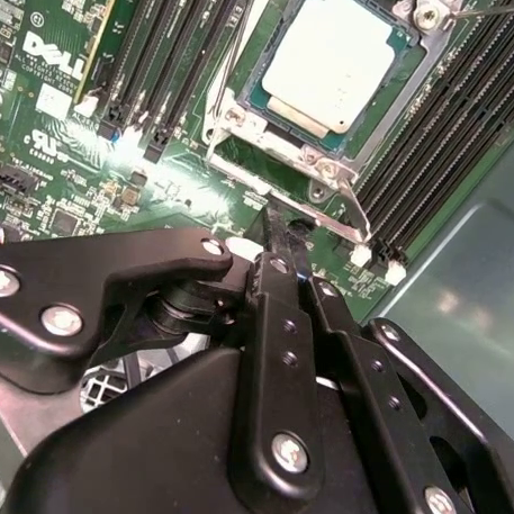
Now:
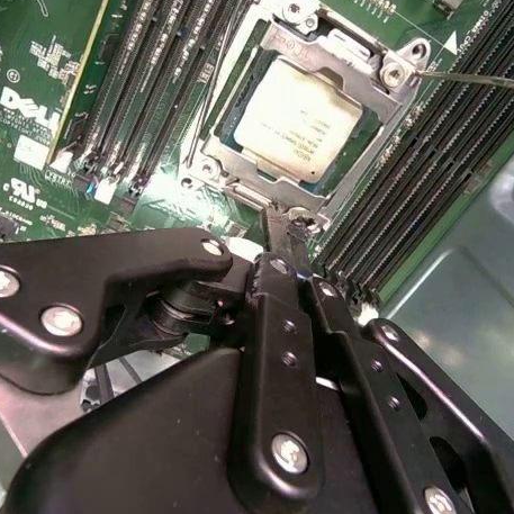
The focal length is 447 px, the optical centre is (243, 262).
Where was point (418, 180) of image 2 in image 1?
[449, 131]
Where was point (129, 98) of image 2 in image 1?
[156, 43]
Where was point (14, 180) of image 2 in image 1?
[35, 132]
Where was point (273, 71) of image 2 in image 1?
[305, 12]
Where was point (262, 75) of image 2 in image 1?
[293, 18]
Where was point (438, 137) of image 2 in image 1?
[469, 85]
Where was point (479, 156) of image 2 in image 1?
[512, 105]
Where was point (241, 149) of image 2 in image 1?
[269, 97]
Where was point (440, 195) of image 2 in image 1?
[470, 147]
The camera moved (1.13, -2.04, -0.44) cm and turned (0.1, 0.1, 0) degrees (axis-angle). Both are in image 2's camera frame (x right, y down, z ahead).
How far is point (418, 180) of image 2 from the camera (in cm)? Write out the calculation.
Same point in image 1: (449, 131)
Lens distortion: small
Corrected for the turn = (449, 131) rotated by (-0.1, -0.1, 0) degrees = (448, 132)
Shift in y = 132 - 180 = -48 px
Pixels from centre = 132 - 262 = -130 px
Depth = (focal length * move down - pixels from centre * move ahead) / shift = (447 * (-2.04) - (-130) * (-0.44)) / (-48) = (-911.88 - 57.2) / (-48) = -969.08 / (-48) = 20.2 cm
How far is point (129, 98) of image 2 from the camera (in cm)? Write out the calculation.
Same point in image 1: (156, 43)
Lens distortion: small
Corrected for the turn = (156, 43) rotated by (-0.1, -0.1, 0) degrees = (155, 44)
Shift in y = 44 - 98 = -54 px
Pixels from centre = 44 - 262 = -218 px
Depth = (focal length * move down - pixels from centre * move ahead) / shift = (447 * (-2.04) - (-218) * (-0.44)) / (-54) = (-911.88 - 95.92) / (-54) = -1007.8 / (-54) = 18.7 cm
